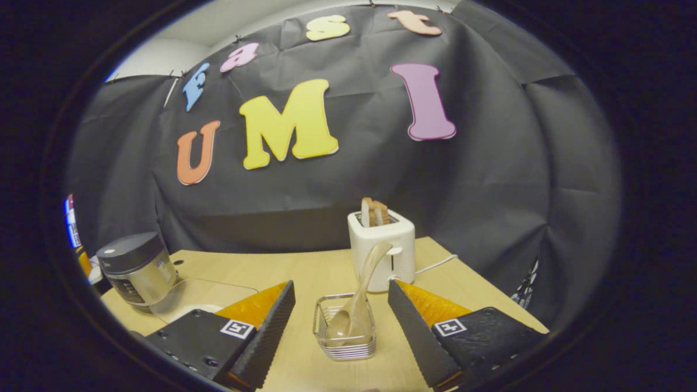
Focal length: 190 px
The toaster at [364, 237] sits 34 cm from the camera.
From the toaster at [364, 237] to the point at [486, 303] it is 30 cm.
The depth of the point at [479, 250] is 54 cm.
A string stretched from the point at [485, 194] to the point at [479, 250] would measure 22 cm.
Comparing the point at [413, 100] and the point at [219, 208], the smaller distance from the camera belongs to the point at [413, 100].
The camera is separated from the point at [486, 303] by 24 cm.
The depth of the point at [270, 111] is 58 cm.
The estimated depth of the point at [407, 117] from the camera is 51 cm.
